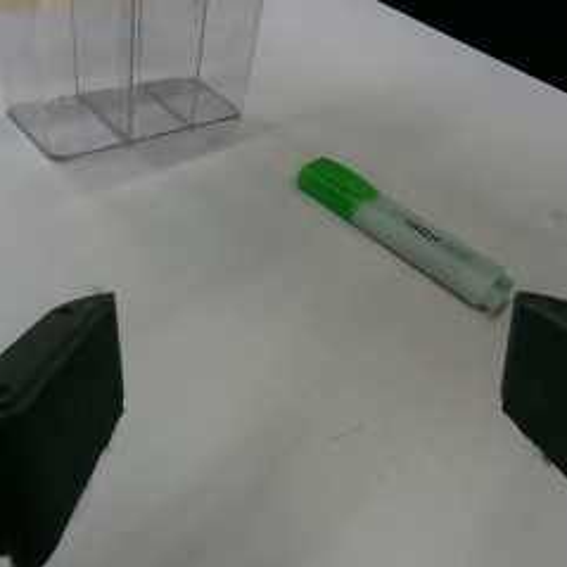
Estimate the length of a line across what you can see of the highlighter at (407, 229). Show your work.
True size ≈ 2.2 cm
Edges: (393, 252), (416, 216)
Apparent size = √((416 - 393)² + (252 - 216)²) = 43 px
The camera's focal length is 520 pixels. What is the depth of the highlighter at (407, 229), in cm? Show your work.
Distance from the camera = focal length × true size / apparent size = 520 × 2.2 / 43 = 26.6 cm
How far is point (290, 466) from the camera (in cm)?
16.9
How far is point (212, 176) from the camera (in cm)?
27.7
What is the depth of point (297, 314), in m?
0.22
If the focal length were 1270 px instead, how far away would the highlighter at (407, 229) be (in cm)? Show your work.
Distance from the camera = focal length × true size / apparent size = 1270 × 2.2 / 43 = 65.0 cm
